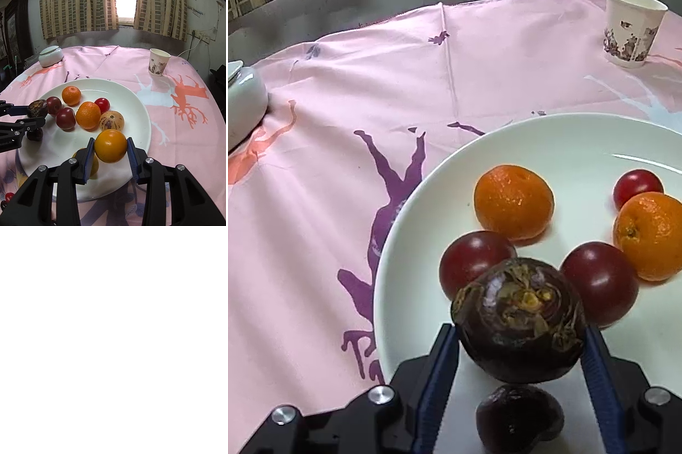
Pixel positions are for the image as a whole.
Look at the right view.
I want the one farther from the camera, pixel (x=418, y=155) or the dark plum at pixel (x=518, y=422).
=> pixel (x=418, y=155)
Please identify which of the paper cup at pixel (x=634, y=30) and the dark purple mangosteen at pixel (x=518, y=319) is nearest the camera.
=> dark purple mangosteen
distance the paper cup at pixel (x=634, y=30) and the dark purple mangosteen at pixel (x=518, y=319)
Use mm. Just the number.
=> 343
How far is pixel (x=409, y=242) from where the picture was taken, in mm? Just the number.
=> 179
